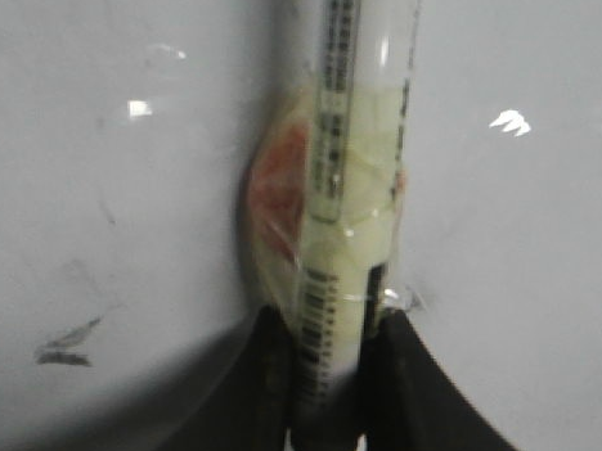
Question: Compared with pixel (109,443), is pixel (427,395) closer to the camera?
Answer: Yes.

Question: Compute the norm of the vector from pixel (328,153) to pixel (427,395). In cm, please. Digits only.
Answer: 3.8

Question: I need the actual distance from pixel (363,436) to pixel (109,443), not the on-screen one. In cm, please. Digits only.
Answer: 5.2

Question: Let me know the depth of pixel (341,425). In cm, please. Digits only.
Answer: 10.8

Question: i need the depth for pixel (331,4)
In cm, please. Digits only.
Answer: 9.2

Question: Find the depth of pixel (205,148). In cm, please. Digits only.
Answer: 11.7

